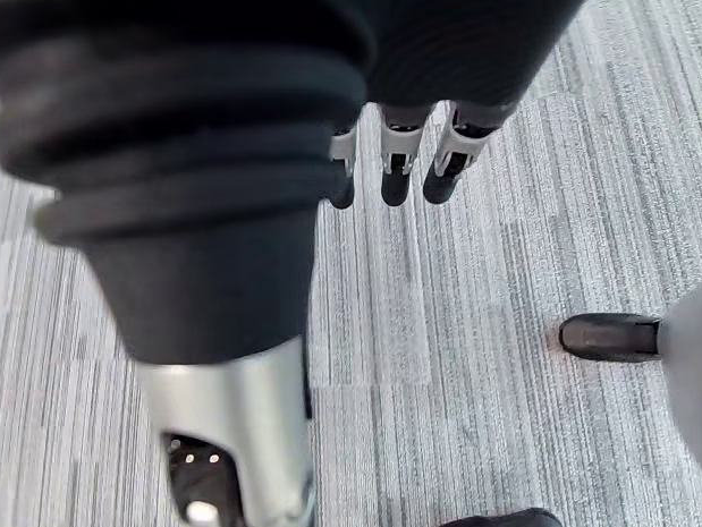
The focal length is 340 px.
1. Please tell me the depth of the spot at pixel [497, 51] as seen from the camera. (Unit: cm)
About 6.1 centimetres from the camera.
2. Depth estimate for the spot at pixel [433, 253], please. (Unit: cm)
I'd estimate 61.5 centimetres.
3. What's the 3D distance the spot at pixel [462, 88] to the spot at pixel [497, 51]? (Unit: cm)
Close to 1.0 centimetres.
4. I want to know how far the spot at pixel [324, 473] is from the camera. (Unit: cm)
59.6 centimetres from the camera.
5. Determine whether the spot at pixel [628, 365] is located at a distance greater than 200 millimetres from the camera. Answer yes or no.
Yes.
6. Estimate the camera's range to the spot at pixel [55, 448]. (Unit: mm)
I'd estimate 706 millimetres.
